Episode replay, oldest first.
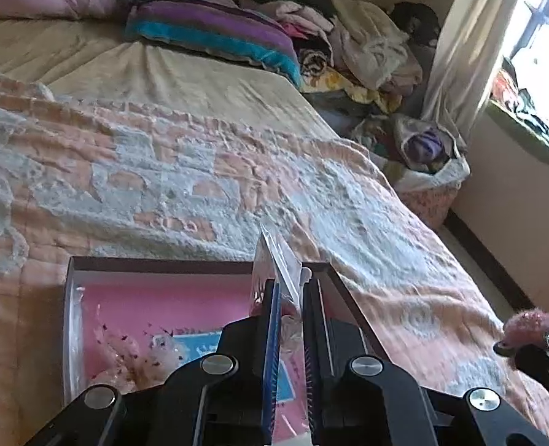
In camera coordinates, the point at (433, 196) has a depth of 152.3 centimeters.
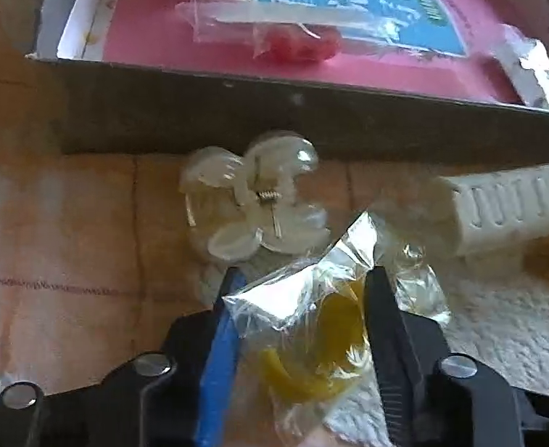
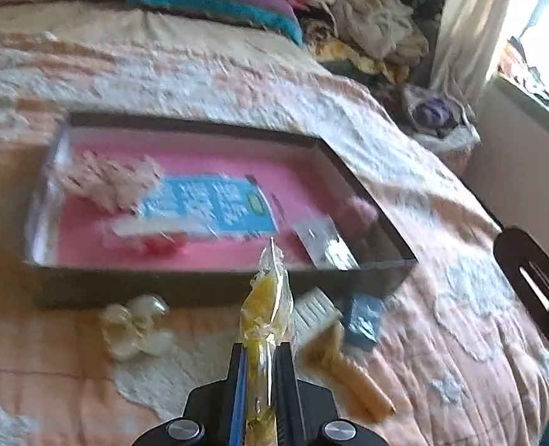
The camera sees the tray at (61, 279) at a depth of 19.9 centimeters.
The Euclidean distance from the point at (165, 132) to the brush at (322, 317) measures 26.7 centimeters.
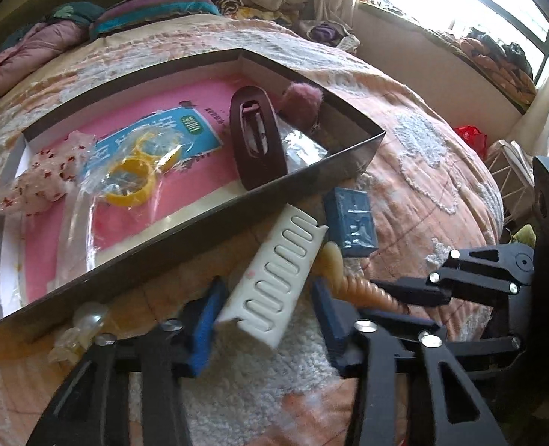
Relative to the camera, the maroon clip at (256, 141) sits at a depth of 14.7 centimeters.
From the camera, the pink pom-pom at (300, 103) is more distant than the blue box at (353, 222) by 4.0 centimeters.
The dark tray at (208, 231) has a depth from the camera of 10.6 centimeters.
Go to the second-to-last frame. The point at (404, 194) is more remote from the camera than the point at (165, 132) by 8.8 centimeters.
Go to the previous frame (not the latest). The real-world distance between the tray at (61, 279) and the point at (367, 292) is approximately 23.5 centimeters.
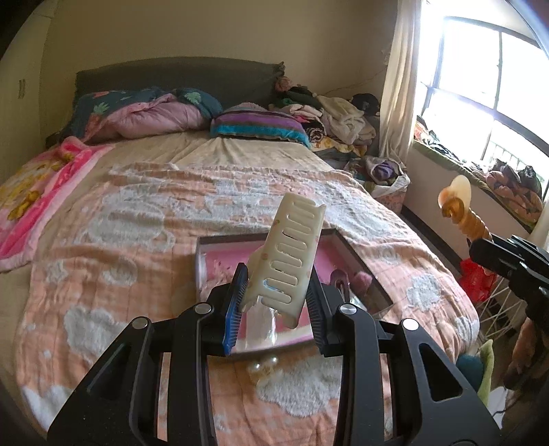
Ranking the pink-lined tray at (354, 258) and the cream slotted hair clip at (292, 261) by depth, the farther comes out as the pink-lined tray.
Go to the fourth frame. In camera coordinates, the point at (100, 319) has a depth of 7.9 centimeters.
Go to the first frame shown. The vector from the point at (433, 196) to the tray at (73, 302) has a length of 150.3 centimeters.
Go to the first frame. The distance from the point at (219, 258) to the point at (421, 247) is 38.6 centimeters.
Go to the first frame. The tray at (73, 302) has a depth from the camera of 31.2 centimeters.
